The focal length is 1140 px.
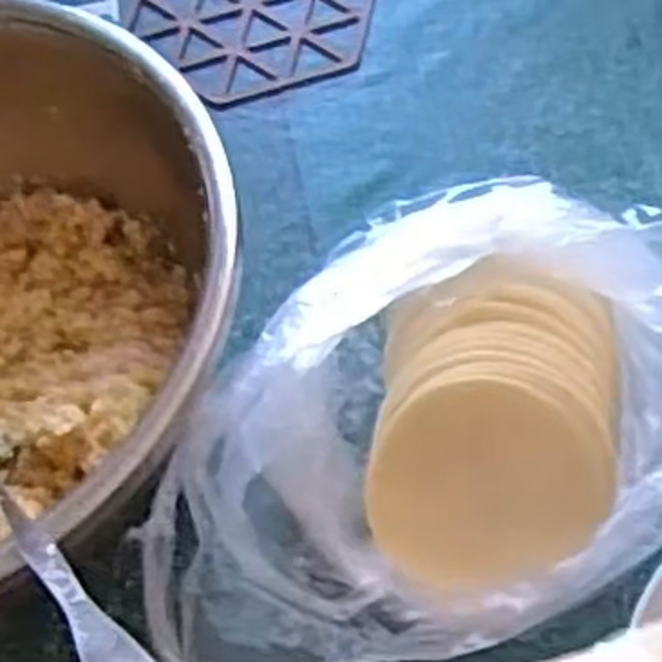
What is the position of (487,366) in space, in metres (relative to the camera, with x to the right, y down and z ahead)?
(0.054, 0.012, 0.403)

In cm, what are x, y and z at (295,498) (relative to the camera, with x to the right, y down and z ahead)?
(-1.2, 5.8, 40.4)

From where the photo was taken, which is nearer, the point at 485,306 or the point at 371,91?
the point at 485,306

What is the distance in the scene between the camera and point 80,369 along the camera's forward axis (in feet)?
1.38

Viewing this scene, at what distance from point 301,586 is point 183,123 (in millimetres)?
166

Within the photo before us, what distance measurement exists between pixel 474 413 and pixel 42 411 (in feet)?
0.48

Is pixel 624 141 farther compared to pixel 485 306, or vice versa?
pixel 624 141

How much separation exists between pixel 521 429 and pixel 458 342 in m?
0.04

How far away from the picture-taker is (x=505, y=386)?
1.311ft

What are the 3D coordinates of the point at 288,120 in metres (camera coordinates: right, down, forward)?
(-0.020, -0.101, 0.538)

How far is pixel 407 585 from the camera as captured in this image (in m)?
0.40

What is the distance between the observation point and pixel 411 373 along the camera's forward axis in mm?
412

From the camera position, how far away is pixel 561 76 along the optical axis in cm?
54.3

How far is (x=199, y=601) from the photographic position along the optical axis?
369 millimetres

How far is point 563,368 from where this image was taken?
40.9 centimetres

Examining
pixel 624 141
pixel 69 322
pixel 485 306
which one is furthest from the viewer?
pixel 624 141

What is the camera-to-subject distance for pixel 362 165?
0.52m

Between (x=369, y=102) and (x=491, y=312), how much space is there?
0.564ft

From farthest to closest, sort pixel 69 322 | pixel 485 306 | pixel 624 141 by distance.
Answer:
pixel 624 141
pixel 69 322
pixel 485 306

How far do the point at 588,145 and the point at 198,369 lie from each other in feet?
0.83

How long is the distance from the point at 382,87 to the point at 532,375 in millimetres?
204

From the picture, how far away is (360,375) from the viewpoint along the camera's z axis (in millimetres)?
462
